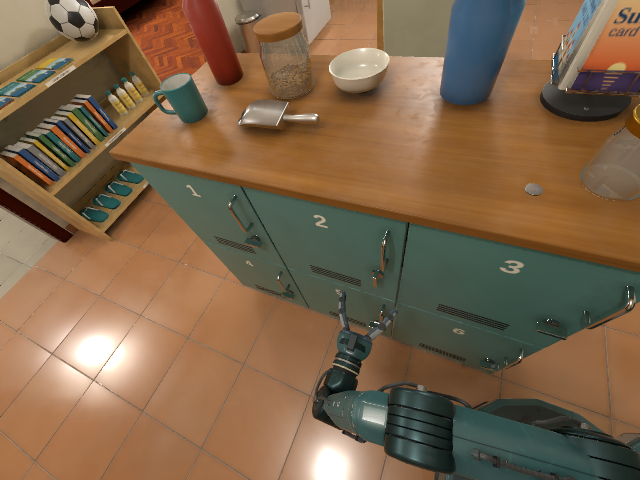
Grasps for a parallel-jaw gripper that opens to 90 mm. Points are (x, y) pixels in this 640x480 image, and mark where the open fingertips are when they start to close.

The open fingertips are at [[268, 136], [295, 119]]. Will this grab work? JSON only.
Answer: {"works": true}

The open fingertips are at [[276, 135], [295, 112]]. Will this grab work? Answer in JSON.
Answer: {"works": true}

